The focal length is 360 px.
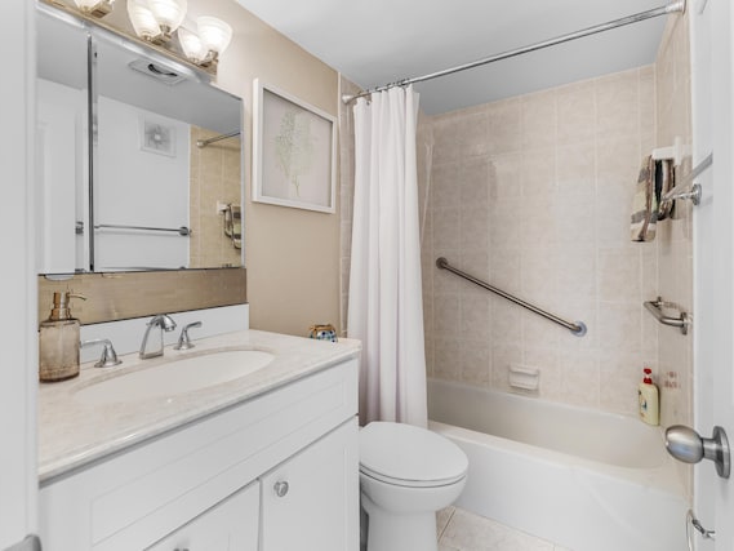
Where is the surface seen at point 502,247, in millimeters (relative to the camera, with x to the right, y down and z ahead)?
(876, -183, 2294)

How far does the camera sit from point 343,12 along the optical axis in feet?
4.93

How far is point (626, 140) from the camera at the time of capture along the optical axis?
192cm

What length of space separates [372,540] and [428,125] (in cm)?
218

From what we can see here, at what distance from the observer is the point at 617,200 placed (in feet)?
6.40

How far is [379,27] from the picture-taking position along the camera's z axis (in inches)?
62.7

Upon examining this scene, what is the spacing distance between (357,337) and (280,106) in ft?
3.78

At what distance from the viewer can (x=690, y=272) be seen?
4.00 feet

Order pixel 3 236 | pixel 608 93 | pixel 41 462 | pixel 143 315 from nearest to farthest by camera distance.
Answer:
pixel 3 236
pixel 41 462
pixel 143 315
pixel 608 93

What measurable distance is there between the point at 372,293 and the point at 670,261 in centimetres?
136

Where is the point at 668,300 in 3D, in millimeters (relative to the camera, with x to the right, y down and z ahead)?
(1371, 111, 1579)

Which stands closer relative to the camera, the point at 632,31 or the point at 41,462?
the point at 41,462

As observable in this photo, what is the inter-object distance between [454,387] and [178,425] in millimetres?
2070

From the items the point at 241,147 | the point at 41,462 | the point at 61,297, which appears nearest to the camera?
the point at 41,462

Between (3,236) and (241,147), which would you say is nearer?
(3,236)

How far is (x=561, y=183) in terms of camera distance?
2097 mm

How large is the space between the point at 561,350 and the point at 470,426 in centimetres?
77

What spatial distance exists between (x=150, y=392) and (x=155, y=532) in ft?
1.49

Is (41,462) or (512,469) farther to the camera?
(512,469)

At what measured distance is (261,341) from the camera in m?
1.29

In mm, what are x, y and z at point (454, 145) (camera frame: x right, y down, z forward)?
(612, -902, 2480)

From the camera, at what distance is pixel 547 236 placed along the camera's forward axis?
2.15m

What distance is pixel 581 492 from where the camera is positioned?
1.43 meters
